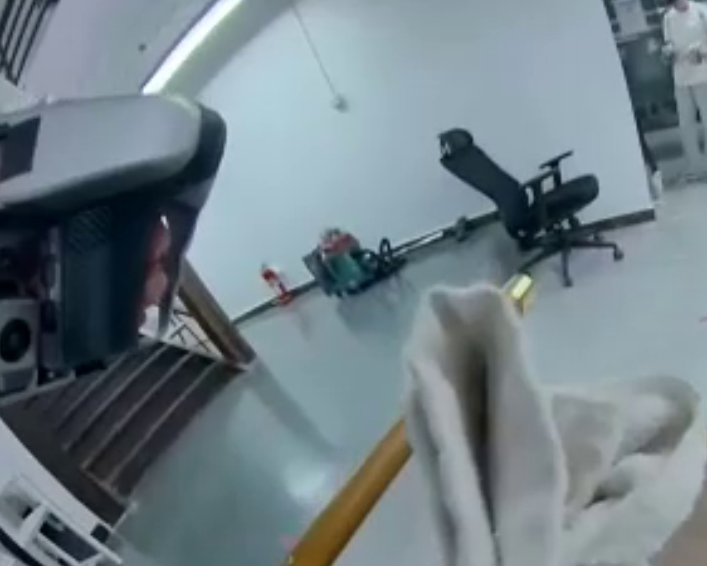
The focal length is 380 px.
**As seen in the photo, which lies farther from the camera: the surface at x=278, y=295 or the surface at x=597, y=86? Tell me briefly.**
The surface at x=278, y=295.

**How far is the surface at x=177, y=529 from where the picture was taken? Tell me briefly.**
About 5.5 feet from the camera.

**Is the surface at x=252, y=373 nearer than 4 feet to the camera or not? Yes or no?**
no

**How far is the surface at x=652, y=99 from me, looking through this camera? Tell me briefly.**
It's roughly 12.2 feet from the lens.

**How far away from the viewer does the surface at x=235, y=179 sit? Tell me briefly.**
Approximately 13.0 feet.

